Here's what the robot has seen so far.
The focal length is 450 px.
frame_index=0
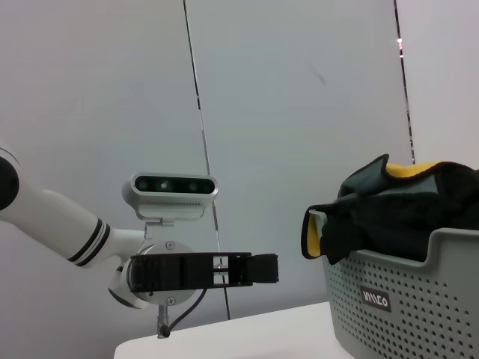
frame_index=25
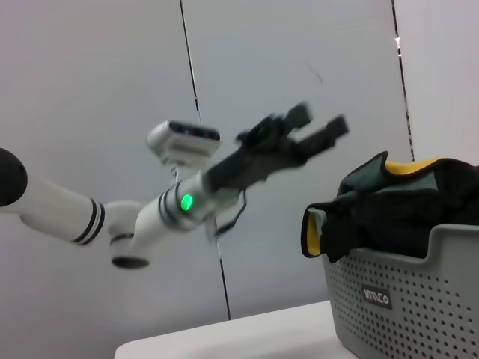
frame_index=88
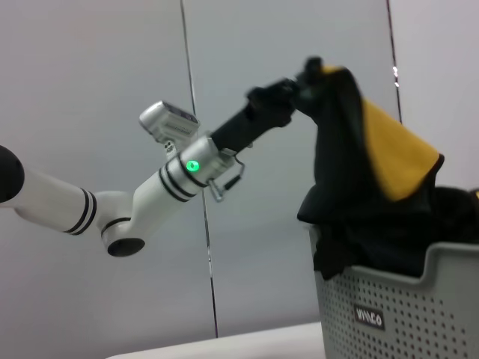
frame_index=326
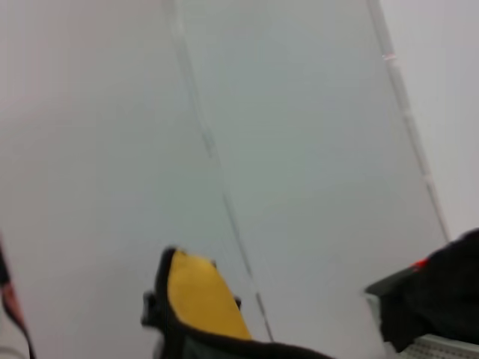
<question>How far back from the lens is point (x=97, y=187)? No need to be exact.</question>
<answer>Approximately 84 cm</answer>
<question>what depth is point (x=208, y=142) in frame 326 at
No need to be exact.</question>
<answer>Approximately 87 cm</answer>
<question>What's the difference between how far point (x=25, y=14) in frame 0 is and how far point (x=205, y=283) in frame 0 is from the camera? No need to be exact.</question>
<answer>Approximately 32 cm</answer>
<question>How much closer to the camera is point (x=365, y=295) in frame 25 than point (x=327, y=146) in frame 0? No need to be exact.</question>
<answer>34 cm</answer>
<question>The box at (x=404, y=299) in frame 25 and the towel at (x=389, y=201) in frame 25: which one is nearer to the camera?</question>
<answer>The box</answer>
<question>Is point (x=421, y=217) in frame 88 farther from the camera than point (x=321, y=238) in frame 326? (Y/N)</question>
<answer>N</answer>
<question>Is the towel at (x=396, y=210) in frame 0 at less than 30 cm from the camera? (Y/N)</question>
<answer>N</answer>
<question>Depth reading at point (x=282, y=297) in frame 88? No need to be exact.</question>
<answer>Approximately 86 cm</answer>
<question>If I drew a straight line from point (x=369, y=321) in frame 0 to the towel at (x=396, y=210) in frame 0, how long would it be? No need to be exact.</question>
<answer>Approximately 14 cm</answer>
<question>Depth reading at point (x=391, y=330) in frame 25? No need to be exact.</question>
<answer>Approximately 50 cm</answer>
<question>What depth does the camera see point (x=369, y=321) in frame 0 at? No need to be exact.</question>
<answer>Approximately 54 cm</answer>
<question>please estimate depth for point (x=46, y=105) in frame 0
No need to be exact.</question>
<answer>Approximately 79 cm</answer>
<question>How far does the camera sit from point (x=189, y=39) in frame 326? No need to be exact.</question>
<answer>Approximately 88 cm</answer>
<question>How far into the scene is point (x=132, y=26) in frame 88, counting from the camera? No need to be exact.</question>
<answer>Approximately 81 cm</answer>
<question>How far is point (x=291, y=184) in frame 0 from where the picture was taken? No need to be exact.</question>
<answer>Approximately 87 cm</answer>
